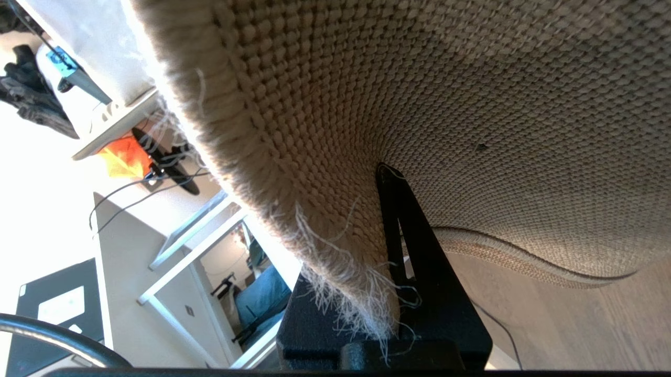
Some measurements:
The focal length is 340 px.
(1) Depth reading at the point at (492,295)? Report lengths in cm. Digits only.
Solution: 86.0
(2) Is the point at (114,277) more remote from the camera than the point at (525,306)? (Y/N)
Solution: Y
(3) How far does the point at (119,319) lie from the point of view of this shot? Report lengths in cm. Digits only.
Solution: 84.7
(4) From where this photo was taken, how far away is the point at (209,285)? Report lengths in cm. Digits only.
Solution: 146.6
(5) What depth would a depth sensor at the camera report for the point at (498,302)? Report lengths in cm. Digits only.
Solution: 86.0
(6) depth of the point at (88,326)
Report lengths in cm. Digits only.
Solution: 81.5
